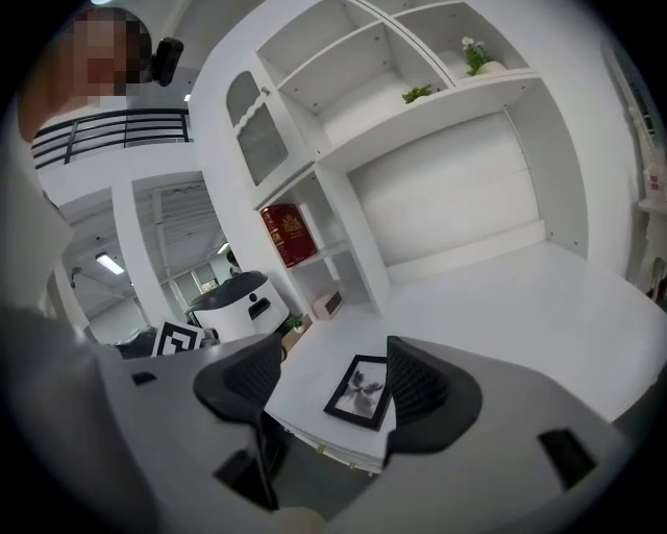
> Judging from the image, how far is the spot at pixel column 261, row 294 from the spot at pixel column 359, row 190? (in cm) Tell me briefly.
Straight line: 81.7 cm.
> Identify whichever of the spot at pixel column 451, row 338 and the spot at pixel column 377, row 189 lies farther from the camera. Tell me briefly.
The spot at pixel column 377, row 189, it's more distant.
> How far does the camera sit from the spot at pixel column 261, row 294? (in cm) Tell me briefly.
About 93.0 cm from the camera.
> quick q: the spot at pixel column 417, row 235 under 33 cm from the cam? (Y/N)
N
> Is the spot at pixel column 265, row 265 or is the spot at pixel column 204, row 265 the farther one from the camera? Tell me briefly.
The more distant is the spot at pixel column 204, row 265.
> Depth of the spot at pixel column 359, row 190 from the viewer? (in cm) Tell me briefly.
It's roughly 63.7 cm from the lens.
